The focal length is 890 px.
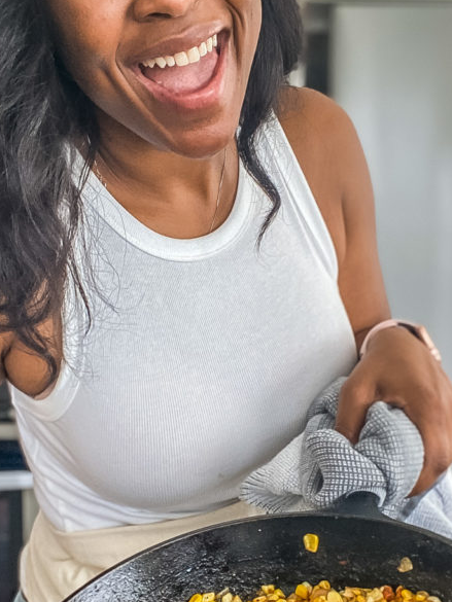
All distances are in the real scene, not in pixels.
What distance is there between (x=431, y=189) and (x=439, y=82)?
0.20 meters

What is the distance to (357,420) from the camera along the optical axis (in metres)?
0.77

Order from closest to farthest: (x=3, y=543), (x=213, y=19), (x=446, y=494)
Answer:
(x=213, y=19), (x=446, y=494), (x=3, y=543)

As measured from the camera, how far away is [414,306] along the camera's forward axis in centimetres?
179

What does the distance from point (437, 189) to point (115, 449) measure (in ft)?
3.66

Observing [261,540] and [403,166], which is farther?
[403,166]

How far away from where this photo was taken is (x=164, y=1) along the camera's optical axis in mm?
675

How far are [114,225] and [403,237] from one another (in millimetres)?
1066

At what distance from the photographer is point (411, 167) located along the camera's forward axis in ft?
5.77

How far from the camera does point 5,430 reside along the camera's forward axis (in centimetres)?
172

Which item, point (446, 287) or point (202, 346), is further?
point (446, 287)

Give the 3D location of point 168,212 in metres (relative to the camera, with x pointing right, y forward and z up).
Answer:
(-0.05, 0.85, 0.08)

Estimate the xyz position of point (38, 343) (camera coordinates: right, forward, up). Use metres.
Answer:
(-0.17, 0.79, -0.04)

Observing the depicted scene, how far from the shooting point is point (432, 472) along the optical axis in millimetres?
749

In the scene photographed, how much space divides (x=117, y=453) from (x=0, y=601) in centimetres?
104

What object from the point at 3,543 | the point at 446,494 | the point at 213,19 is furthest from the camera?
the point at 3,543

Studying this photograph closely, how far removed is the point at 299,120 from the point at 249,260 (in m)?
0.16

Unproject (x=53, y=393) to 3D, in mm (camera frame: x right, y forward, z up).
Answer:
(-157, 809, -85)

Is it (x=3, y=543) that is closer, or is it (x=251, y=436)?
(x=251, y=436)

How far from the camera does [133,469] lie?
0.85m

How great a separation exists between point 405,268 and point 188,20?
1163 millimetres

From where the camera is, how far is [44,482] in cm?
91

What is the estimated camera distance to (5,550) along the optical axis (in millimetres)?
1741
